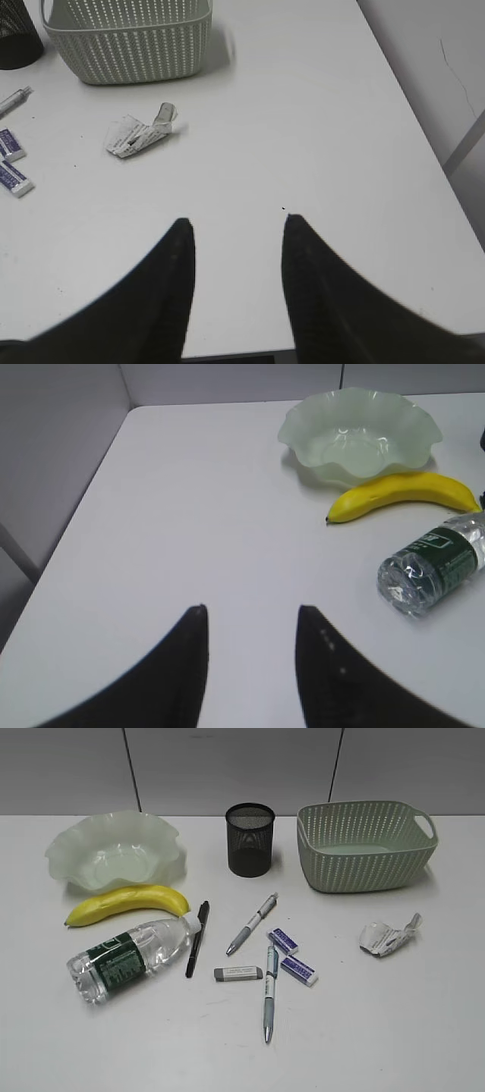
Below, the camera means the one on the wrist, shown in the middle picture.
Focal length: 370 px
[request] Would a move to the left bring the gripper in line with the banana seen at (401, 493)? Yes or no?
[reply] No
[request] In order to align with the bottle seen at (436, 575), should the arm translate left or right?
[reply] Right, that's it.
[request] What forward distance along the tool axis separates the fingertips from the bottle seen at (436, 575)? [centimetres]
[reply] Roughly 20.7cm ahead of the tips.
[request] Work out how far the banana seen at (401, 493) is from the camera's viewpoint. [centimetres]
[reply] Maybe 47.3cm.
